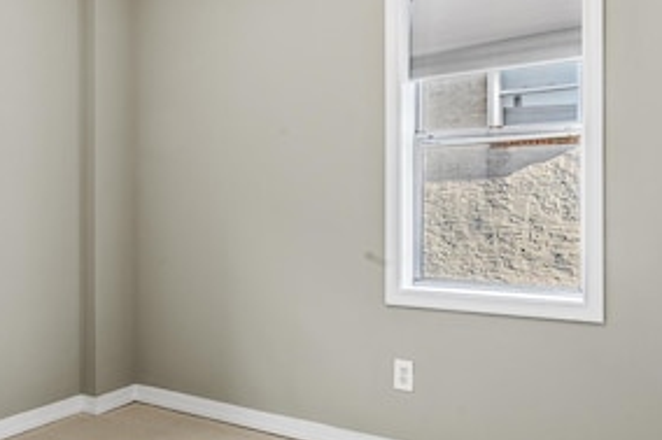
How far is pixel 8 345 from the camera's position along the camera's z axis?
334 cm

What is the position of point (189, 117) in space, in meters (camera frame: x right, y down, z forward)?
(-0.76, -0.54, 3.80)

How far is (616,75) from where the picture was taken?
283 centimetres

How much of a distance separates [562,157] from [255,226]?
4.65 ft

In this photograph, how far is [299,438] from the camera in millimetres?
3533

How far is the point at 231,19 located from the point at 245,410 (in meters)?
1.97

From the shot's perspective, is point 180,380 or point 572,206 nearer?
point 572,206

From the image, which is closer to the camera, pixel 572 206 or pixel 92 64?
pixel 572 206

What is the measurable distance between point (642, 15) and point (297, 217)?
5.31 ft

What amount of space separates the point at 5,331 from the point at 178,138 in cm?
132

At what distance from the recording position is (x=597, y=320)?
290cm

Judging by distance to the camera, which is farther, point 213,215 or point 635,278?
point 213,215

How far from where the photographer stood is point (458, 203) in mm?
3321

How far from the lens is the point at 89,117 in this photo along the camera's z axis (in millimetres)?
3712

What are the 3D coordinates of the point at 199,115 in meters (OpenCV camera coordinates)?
(-0.70, -0.55, 3.77)

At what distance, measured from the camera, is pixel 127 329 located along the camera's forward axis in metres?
3.97

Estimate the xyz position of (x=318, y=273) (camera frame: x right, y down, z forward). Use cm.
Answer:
(-8, 25, 349)

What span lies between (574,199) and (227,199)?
1.59 meters

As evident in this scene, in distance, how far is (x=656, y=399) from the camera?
2.83 metres

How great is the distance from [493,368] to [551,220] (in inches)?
25.5

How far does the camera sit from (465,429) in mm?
3167
